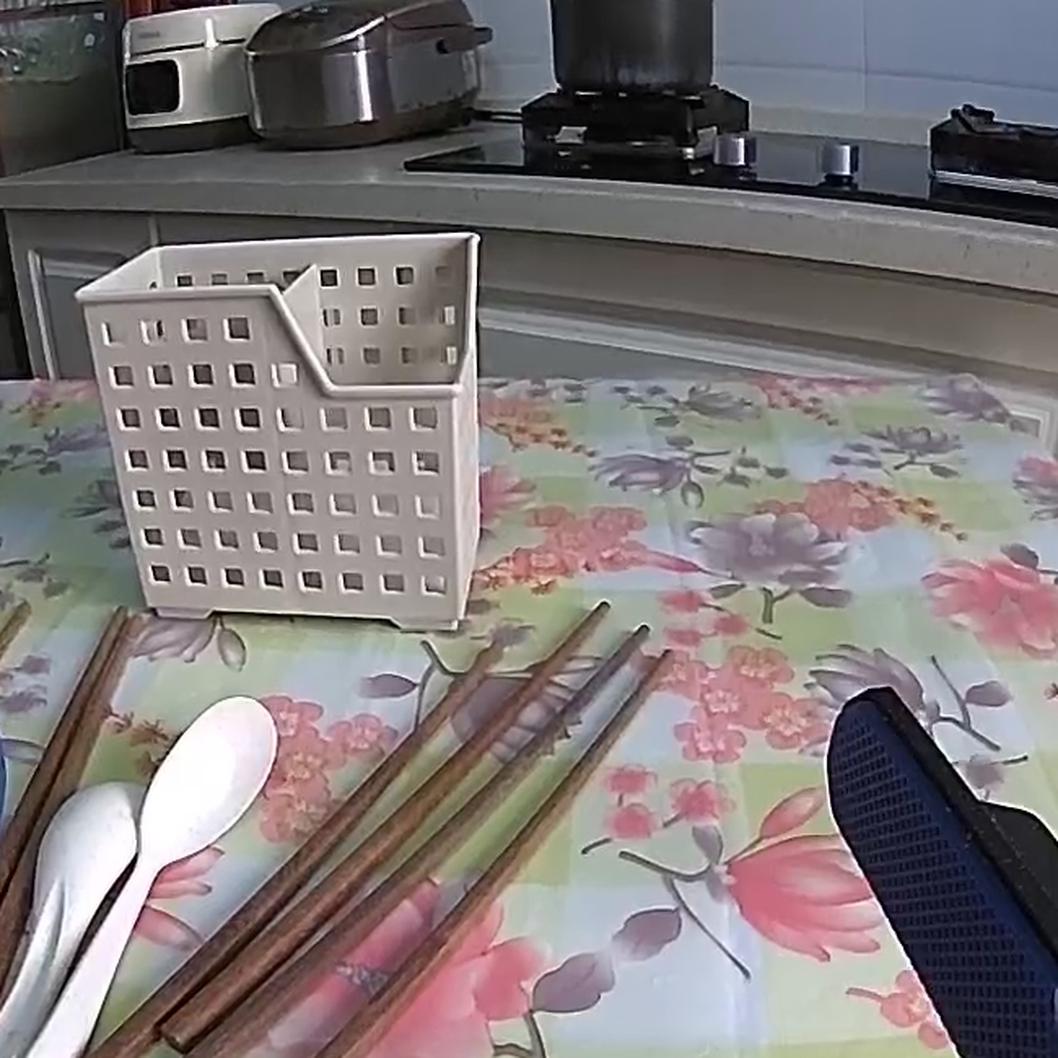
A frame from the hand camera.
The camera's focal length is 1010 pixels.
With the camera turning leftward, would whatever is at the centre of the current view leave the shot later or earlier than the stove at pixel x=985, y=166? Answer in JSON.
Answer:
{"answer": "later"}
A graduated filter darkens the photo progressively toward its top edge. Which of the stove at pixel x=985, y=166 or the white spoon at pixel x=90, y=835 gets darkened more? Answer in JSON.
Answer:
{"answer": "the stove"}
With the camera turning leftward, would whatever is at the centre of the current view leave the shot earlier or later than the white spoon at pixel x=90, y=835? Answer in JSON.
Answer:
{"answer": "earlier"}
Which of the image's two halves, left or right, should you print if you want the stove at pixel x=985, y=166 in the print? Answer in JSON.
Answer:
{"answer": "right"}
